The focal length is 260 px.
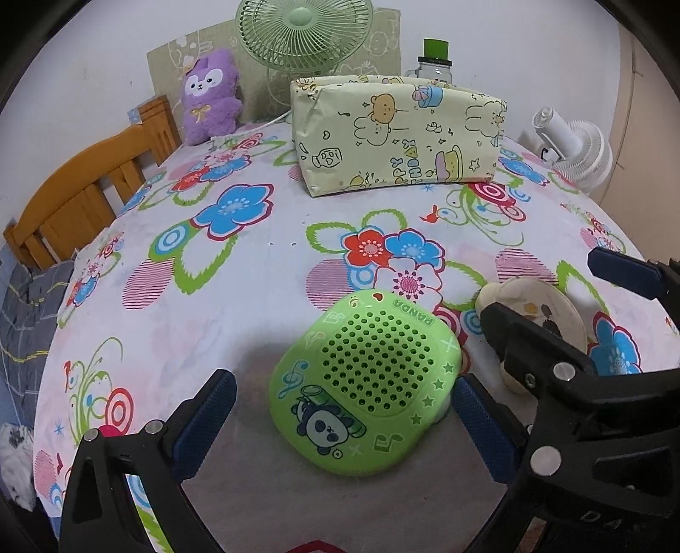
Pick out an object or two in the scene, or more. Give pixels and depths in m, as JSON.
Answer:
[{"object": "green panda case", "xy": [367, 385], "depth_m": 0.108}]

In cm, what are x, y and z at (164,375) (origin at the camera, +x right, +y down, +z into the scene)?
(-10.3, 4.5, 12.1)

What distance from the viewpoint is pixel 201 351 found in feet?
0.43

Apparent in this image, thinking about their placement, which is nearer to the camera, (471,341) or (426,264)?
(471,341)

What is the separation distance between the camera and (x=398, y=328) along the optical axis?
0.12 metres

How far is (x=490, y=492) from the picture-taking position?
78 mm

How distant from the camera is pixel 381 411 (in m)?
0.10

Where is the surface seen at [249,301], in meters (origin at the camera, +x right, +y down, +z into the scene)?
(-0.056, 0.002, 0.151)

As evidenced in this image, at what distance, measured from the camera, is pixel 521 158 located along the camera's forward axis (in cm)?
30.3

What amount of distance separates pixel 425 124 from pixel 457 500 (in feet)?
0.81

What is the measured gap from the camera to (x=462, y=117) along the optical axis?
17.0 centimetres

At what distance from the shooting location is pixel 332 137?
0.17m

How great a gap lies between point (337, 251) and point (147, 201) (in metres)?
0.30

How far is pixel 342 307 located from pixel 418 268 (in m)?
0.06

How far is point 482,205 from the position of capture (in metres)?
0.21

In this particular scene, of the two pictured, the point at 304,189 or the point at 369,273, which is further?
the point at 304,189

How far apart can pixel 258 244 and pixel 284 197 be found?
68 millimetres

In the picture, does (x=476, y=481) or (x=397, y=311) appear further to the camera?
(x=397, y=311)
